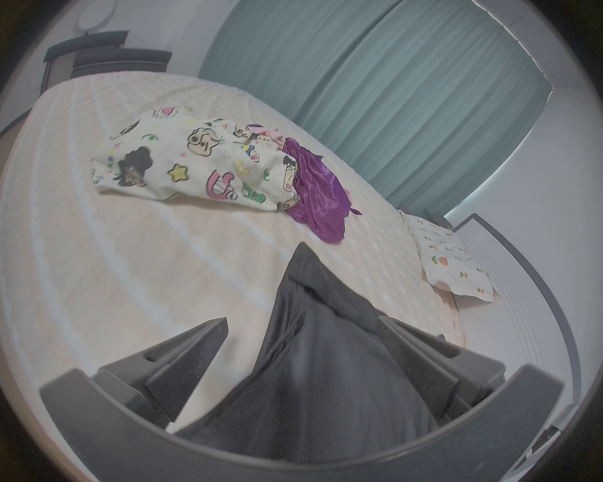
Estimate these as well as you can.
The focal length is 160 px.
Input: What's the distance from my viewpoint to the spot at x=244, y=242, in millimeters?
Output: It's about 198 mm away.
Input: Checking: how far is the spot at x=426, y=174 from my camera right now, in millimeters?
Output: 1127 mm from the camera.
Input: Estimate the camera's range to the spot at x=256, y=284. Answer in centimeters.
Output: Depth: 17.3 cm.
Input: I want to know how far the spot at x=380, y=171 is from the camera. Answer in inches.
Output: Looks like 49.8 in.
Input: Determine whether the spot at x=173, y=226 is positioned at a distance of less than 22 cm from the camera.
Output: yes
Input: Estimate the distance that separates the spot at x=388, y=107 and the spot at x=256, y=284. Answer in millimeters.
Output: That's roughly 1551 mm.
